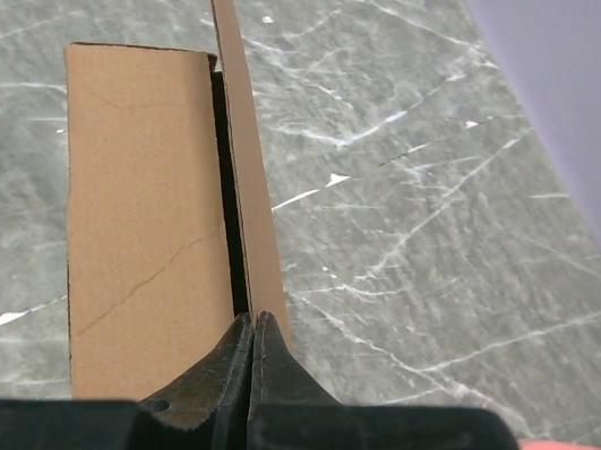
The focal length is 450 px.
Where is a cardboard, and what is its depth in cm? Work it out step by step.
Location: (157, 243)
Endpoints: (68, 214), (266, 187)
Apparent size = sqrt((266 - 68)^2 + (214 - 187)^2) = 200 px
Actual size ≈ 7.6 cm
Distance = focal length * actual size / apparent size = 450 * 7.6 / 200 = 17.1 cm
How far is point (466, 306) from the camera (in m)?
0.446
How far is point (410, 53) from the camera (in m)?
0.497
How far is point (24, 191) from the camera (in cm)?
33.7
